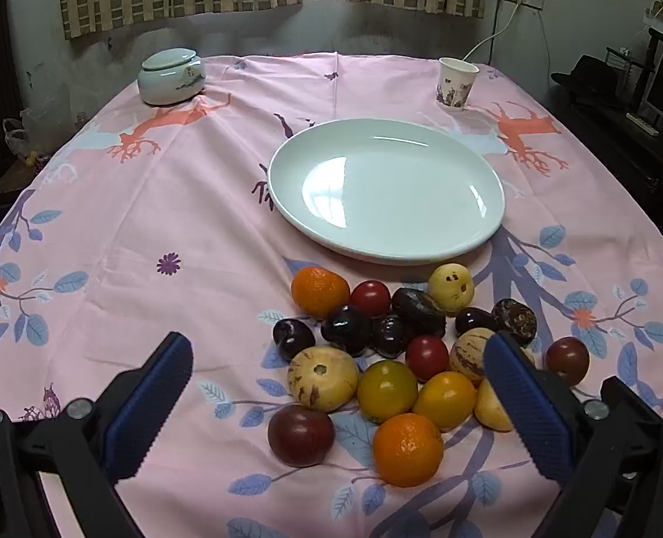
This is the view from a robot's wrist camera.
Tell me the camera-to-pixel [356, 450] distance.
8.3 inches
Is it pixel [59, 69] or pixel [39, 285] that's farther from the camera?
pixel [59, 69]
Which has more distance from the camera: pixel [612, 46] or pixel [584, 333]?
pixel [612, 46]
